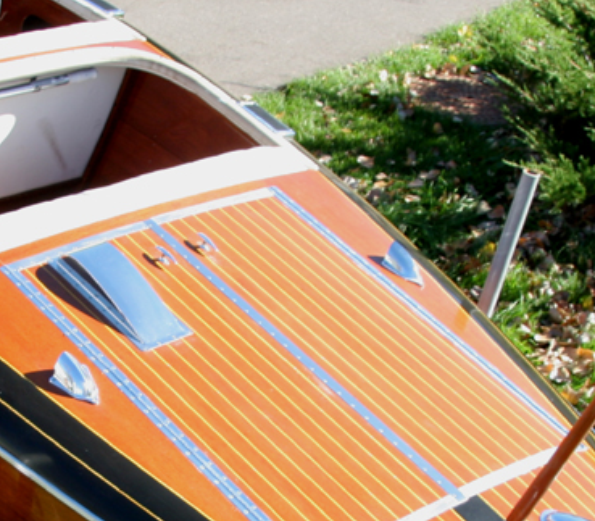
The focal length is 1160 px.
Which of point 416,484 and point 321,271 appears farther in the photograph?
point 321,271

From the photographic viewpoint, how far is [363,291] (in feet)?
12.1

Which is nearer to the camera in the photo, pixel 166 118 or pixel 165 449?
pixel 165 449

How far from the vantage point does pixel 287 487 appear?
2968mm

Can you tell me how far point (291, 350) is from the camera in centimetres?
337

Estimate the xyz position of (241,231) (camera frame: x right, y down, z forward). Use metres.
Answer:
(-0.18, -0.09, 3.75)

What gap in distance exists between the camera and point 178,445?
3.01 m

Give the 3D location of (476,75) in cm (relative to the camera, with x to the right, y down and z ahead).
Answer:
(111, -115, 767)

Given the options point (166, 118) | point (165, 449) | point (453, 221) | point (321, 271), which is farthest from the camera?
point (453, 221)

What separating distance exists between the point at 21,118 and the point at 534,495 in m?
2.51

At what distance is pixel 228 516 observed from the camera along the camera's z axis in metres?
2.86

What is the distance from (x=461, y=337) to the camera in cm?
368

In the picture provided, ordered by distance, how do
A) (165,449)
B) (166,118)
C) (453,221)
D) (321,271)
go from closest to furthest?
1. (165,449)
2. (321,271)
3. (166,118)
4. (453,221)

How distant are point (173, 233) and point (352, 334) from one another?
2.11 ft

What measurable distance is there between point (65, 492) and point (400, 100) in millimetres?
4808

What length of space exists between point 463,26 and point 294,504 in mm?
5760

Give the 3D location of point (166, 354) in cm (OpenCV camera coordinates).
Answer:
(-37, 26, 325)

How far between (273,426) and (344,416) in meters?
0.21

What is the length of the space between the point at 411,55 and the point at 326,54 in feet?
1.78

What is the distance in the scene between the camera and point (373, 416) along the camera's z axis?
3239mm

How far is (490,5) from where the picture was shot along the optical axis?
8.58 m

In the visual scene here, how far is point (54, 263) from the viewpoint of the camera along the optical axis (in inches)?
133

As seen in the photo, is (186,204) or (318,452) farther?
(186,204)
